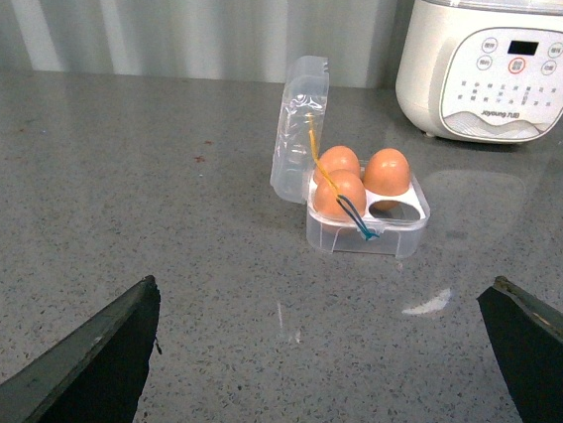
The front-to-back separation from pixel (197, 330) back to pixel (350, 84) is 497 millimetres.
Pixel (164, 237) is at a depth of 335 millimetres.
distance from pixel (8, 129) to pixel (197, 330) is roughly 434 millimetres
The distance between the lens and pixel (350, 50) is 720 millimetres.
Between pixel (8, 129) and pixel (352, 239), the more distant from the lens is pixel (8, 129).
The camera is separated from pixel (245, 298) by 281 millimetres.
